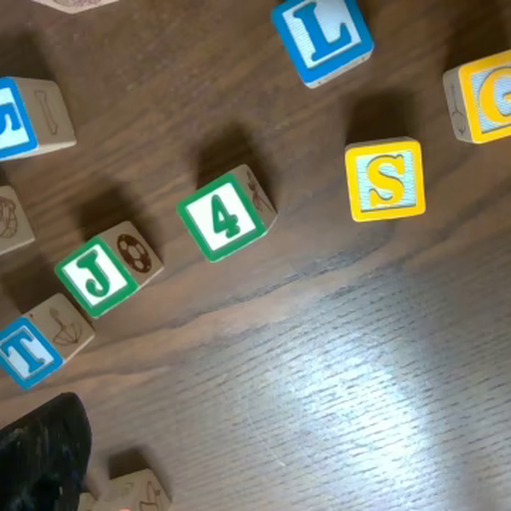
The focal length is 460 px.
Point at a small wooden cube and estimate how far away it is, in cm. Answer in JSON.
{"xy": [10, 108], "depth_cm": 18.8}
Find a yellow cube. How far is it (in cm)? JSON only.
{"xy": [497, 91], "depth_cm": 17.2}
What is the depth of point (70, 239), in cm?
23.5
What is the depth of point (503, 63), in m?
0.169
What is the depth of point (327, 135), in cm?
21.1
